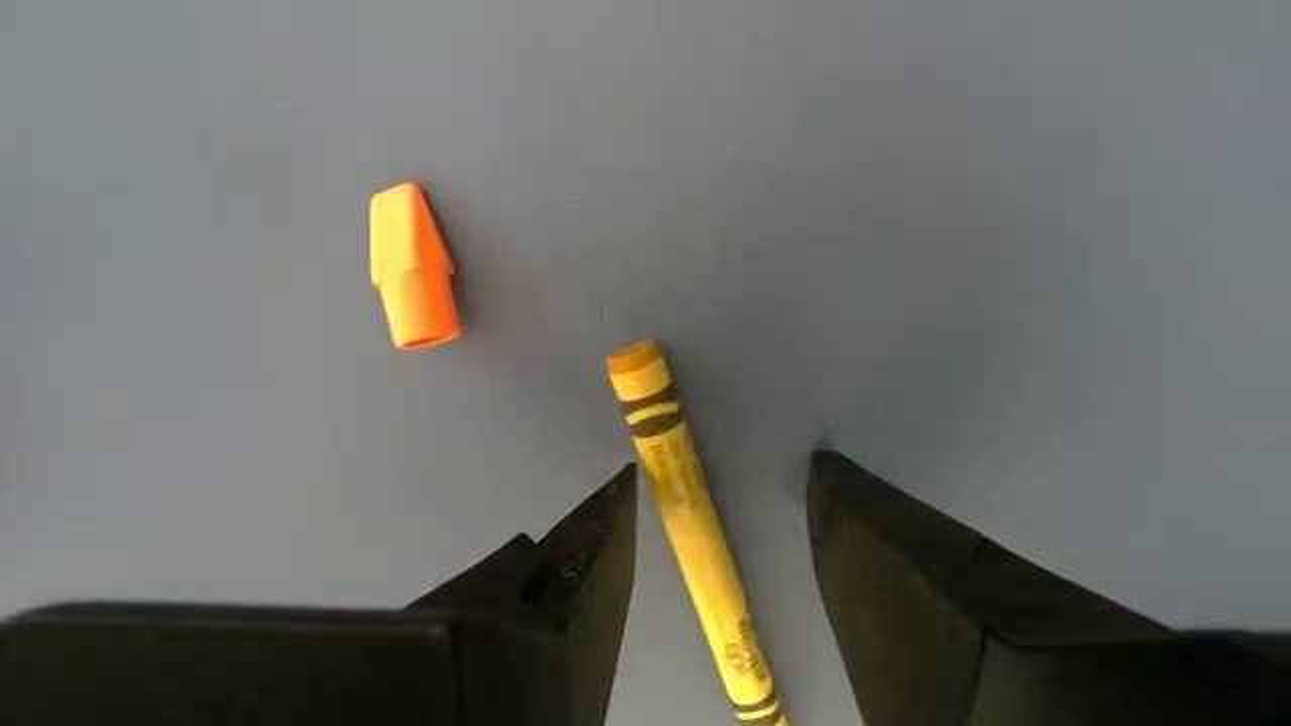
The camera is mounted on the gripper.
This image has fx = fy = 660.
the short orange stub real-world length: 25 mm.
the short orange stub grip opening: 11 mm.
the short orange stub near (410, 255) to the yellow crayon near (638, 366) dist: 37 mm.
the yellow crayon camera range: 100 mm.
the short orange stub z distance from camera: 96 mm.
